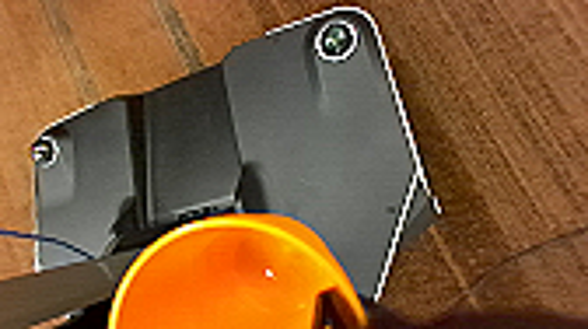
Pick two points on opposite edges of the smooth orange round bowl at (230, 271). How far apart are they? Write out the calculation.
Physical size ≈ 7.9 cm
Endpoints: (127, 271), (341, 271)
Size in pixels = 341 - 127 = 214 px
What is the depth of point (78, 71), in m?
0.894
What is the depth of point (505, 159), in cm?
59.8
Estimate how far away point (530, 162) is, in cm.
58.8
